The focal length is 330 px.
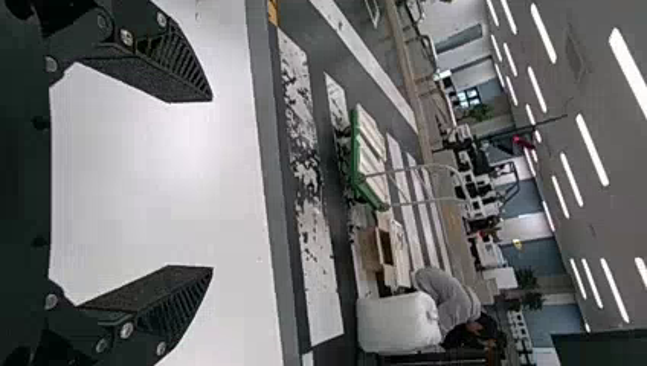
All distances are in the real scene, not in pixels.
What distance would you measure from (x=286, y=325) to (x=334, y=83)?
2.412 meters

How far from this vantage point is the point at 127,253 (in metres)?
0.381

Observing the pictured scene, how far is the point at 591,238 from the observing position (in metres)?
7.115

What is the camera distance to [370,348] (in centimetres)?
223.1

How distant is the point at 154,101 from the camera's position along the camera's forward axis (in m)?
0.473

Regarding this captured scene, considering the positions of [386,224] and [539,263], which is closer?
[386,224]

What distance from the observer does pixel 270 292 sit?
0.571 m

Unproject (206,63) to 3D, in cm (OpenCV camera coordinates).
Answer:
(-22.0, -21.4, 59.5)

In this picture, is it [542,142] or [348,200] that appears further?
[542,142]

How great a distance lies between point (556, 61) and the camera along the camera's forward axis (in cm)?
601.2

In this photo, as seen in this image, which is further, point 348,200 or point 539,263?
point 539,263

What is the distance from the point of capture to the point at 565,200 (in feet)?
27.766

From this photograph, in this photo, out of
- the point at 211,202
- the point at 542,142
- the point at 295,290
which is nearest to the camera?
the point at 211,202

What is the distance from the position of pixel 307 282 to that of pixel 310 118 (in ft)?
4.220

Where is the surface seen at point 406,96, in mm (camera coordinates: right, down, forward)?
(1642, -1789, 6975)

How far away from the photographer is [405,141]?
5.534 metres

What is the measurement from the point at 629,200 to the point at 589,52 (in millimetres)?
2157

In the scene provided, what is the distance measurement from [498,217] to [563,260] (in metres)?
3.524

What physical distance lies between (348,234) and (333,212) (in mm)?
254

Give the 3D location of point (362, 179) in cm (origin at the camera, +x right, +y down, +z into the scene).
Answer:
(26.3, -1.9, 259.5)

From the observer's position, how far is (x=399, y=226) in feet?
10.788

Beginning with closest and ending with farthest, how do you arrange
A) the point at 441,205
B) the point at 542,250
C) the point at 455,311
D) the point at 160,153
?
the point at 160,153, the point at 455,311, the point at 441,205, the point at 542,250

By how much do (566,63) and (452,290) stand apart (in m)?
4.968
